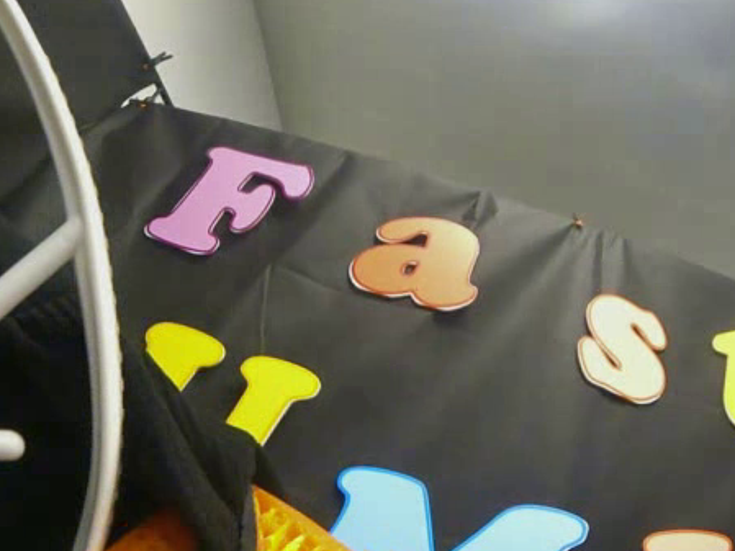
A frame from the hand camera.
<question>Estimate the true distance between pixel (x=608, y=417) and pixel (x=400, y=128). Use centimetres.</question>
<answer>224.1 centimetres</answer>
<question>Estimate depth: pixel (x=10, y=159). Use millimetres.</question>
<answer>999 millimetres</answer>
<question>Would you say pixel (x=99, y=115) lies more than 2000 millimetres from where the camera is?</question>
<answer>nope</answer>
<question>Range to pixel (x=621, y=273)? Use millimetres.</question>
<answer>932 millimetres</answer>
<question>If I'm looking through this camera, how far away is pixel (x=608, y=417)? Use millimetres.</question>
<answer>702 millimetres</answer>
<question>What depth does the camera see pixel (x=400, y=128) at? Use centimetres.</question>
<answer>265.2 centimetres</answer>
